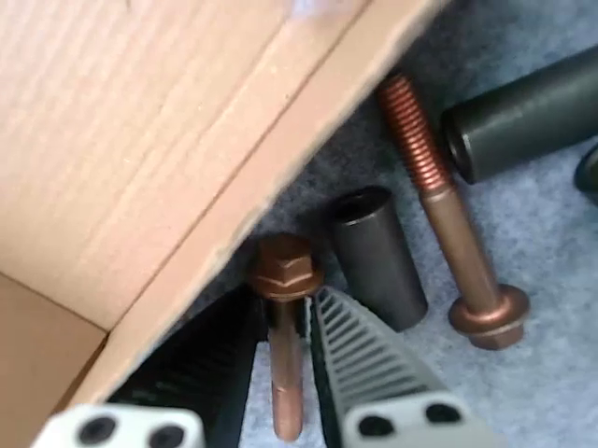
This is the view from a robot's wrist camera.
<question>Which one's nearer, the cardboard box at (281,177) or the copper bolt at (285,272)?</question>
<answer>The cardboard box</answer>
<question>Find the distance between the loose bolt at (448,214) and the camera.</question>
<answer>4.0 inches</answer>
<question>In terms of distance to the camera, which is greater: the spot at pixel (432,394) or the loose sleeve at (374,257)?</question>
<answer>The loose sleeve at (374,257)</answer>
